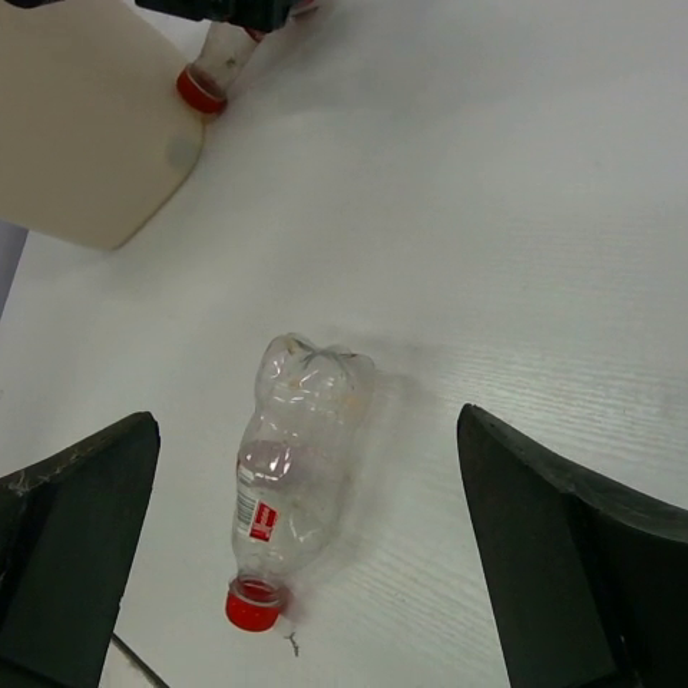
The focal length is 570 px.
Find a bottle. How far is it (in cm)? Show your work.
Location: (313, 393)
Edge pixels: (251, 630), (323, 349)
Size in the image = √((323 − 251)² + (630 − 349)²) = 290 px
Physical size ≈ 15.2 cm
Depth = focal length × physical size / size in the image = 570 × 15.2 / 290 = 29.9 cm
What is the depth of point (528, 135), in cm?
29.4
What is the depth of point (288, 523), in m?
0.281
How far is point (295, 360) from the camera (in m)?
0.282
